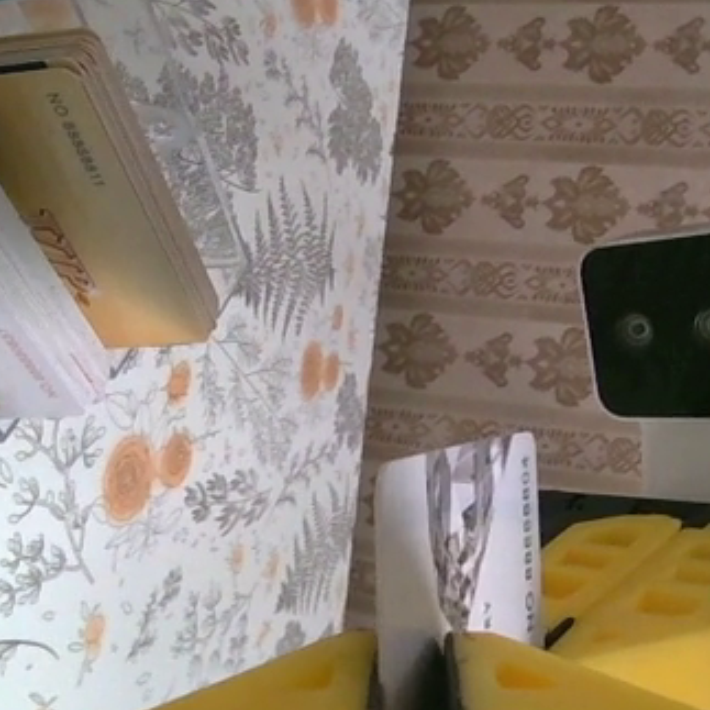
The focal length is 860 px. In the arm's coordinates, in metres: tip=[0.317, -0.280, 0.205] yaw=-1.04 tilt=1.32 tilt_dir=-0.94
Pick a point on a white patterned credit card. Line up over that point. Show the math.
White patterned credit card: at (458, 533)
Where the gripper would land: left of the image
Offset right in the image ≈ 0.007 m
Offset up in the image ≈ 0.013 m
Image right, in the arm's axes = (cos(yaw), sin(yaw)) = (cos(-1.04), sin(-1.04)) = (0.506, -0.862)
Image up, in the arm's axes = (-sin(yaw), cos(yaw)) = (0.862, 0.506)
Move = offset right × image right + offset up × image up = 0.007 × (0.506, -0.862) + 0.013 × (0.862, 0.506) = (0.015, 0.001) m
New position = tip + move = (0.317, -0.280) + (0.015, 0.001) = (0.332, -0.279) m
Length of the move = √(0.015² + 0.001²) = 0.015 m
Already lined up (within 0.02 m)? 0.015 < 0.02, so yes
